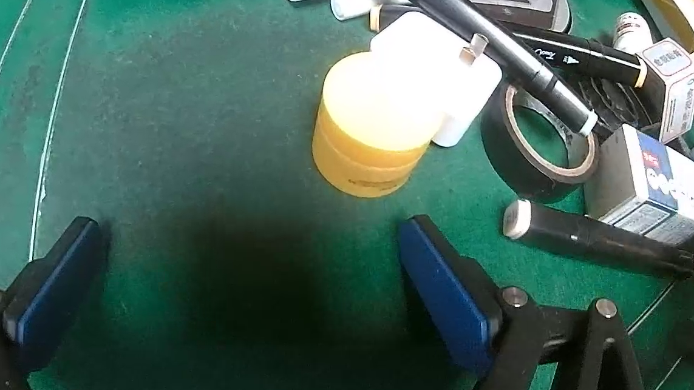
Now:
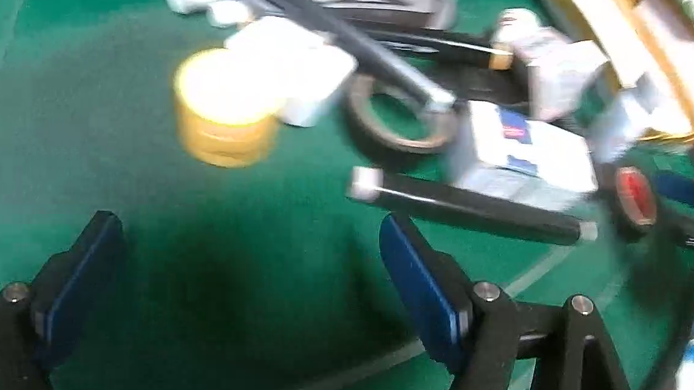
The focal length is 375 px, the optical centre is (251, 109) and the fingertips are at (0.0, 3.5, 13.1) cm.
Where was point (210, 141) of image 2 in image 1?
[356, 172]
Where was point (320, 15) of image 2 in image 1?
[465, 12]
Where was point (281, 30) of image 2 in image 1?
[426, 29]
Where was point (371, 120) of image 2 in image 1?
[524, 142]
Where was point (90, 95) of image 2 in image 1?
[187, 100]
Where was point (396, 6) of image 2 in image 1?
[517, 4]
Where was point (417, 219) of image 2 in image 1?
[560, 256]
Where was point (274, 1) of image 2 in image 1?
out of view
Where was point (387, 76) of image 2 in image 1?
[538, 92]
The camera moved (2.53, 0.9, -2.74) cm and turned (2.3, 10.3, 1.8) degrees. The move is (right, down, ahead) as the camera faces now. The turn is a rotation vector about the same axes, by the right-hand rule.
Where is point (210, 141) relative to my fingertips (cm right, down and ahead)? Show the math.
In image 1: (356, 172)
Lens distortion: small
Without the rotation = (356, 172) rotated by (-2.3, -10.3, -1.8) degrees = (289, 183)
Parallax in x = 289 - 210 = 79 px
Pixels from centre = 289 - 251 = 38 px
Depth = (focal length * move right - pixels from centre * move ahead) / parallax = (375 * 2.53 - 38 * (-2.74)) / 79 = (948.75 - (-104.12)) / 79 = 1052.87 / 79 = 13.3 cm
Right of the camera = (x - centre x) * depth / focal length = (210 - 251) * 13.3 / 375 = -1.5 cm
Down from the camera = (y - centre y) * depth / focal length = (141 - 109) * 13.3 / 375 = 1.1 cm
From the fingertips = (right, down, depth) - fingertips = (-1.5, 1.1, 13.3) - (0.0, 3.5, 13.1) = (-1.5, -2.4, 0.2) cm
If I closed now, would that point be between the fingertips? no
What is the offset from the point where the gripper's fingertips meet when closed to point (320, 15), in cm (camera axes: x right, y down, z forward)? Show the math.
In image 1: (465, 12)
Lens distortion: too large to triangulate
Depth by eye ~ 16.6 cm
Right of the camera = (x - centre x) * depth / focal length = (320 - 251) * 16.6 / 375 = 3.1 cm
Down from the camera = (y - centre y) * depth / focal length = (15 - 109) * 16.6 / 375 = -4.2 cm
From the fingertips = (right, down, depth) - fingertips = (3.1, -4.2, 16.6) - (0.0, 3.5, 13.1) = (3.1, -7.7, 3.5) cm
If I closed now, would that point be between the fingertips? no
